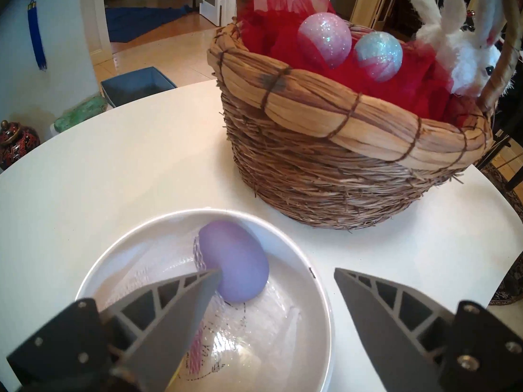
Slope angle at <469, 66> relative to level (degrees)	78
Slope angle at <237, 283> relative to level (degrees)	43
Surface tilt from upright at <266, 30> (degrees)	50
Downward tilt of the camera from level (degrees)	52
